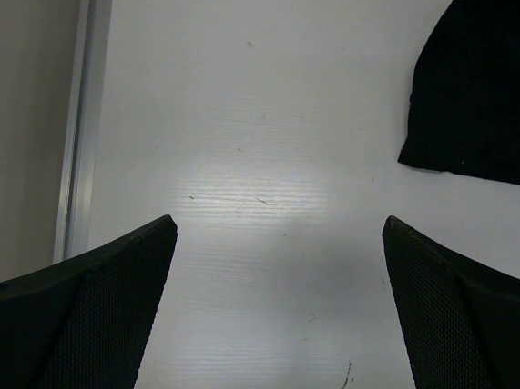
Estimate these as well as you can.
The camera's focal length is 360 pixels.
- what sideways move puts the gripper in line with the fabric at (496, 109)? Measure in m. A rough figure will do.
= 0.22 to the right
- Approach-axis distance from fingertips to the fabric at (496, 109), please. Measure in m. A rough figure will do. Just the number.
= 0.22
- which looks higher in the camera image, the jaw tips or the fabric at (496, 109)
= the fabric at (496, 109)
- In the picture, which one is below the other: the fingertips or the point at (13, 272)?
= the point at (13, 272)
